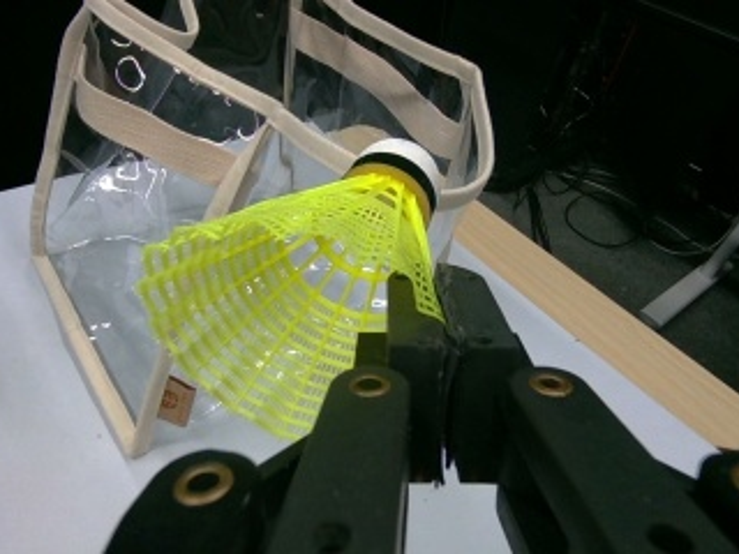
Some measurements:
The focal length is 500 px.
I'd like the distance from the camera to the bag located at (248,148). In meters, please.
0.248 meters

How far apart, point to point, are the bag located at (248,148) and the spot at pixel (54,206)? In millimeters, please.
235 millimeters

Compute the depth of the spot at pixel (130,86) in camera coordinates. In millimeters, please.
313 millimeters

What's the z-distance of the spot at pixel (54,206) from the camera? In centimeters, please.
39.4 centimeters

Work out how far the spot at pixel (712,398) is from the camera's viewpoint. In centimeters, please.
41.0 centimeters

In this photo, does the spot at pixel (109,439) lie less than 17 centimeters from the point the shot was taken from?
no

